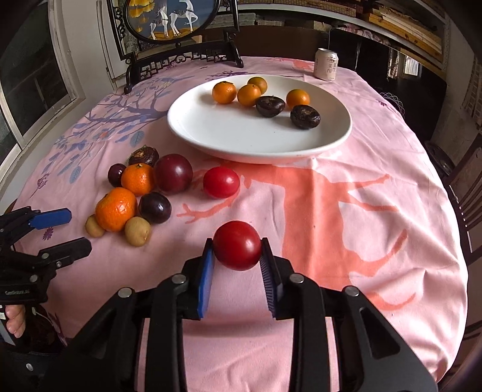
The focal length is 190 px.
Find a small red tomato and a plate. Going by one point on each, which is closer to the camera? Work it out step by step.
Small red tomato: pixel (237, 249), depth ≈ 10.3 cm
Plate: pixel (229, 132), depth ≈ 22.7 cm
Compare the depths: 10.3 < 22.7
Closer to the camera: small red tomato
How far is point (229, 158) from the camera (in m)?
0.172
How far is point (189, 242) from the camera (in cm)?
14.8
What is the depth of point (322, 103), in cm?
24.5
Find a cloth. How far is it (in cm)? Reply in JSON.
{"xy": [361, 192], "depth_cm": 16.3}
